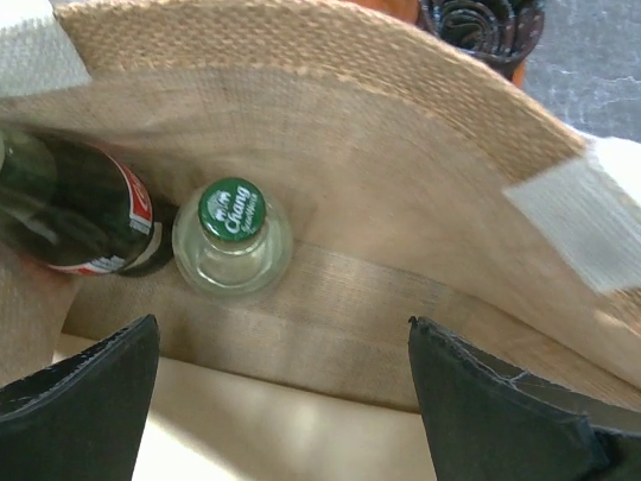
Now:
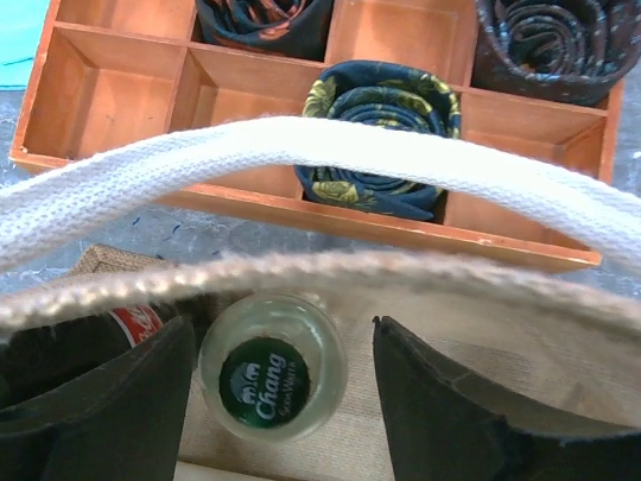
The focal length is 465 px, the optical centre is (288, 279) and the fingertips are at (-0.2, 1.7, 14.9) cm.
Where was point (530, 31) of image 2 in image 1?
[458, 20]
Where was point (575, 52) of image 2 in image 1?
[491, 42]
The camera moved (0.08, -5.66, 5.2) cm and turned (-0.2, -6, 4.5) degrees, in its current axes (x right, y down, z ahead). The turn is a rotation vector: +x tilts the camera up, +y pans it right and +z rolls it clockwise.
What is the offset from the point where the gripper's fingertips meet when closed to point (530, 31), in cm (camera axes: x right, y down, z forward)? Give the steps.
In image 1: (458, 20)
Lens distortion: small
Corrected for the turn = (458, 20) rotated by (0.2, 6, -4.5) degrees = (494, -8)
Disparity in y = -8 - 31 = -39 px
Pixels from centre = -8 - 279 = -287 px
Depth = (focal length * move down - pixels from centre * move ahead) / disparity = (465 * (-5.66) - (-287) * 5.2) / (-39) = (-2631.9 - (-1492.4)) / (-39) = -1139.5 / (-39) = 29.2 cm
Right of the camera: about 15.4 cm
Down from the camera: about -15.8 cm
From the fingertips = (right, down, depth) - fingertips = (15.4, -15.8, 29.2) - (-0.2, 1.7, 14.9) = (15.6, -17.5, 14.3) cm
Is that point where the fingertips would close? no
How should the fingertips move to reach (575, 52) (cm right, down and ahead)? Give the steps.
In image 1: (491, 42)
Lens distortion: small
Corrected for the turn = (491, 42) rotated by (0.2, 6, -4.5) degrees = (532, 10)
Disparity in x = 532 - 575 = -43 px
Pixels from centre = 532 - 288 = 244 px
Depth = (focal length * move right - pixels from centre * move ahead) / disparity = (465 * 0.08 - 244 * 5.2) / (-43) = (37.2 - 1268.8) / (-43) = -1231.6 / (-43) = 28.6 cm
Right of the camera: about 17.9 cm
Down from the camera: about -14.1 cm
From the fingertips = (right, down, depth) - fingertips = (17.9, -14.1, 28.6) - (-0.2, 1.7, 14.9) = (18.1, -15.8, 13.7) cm
Is that point where the fingertips would close? no
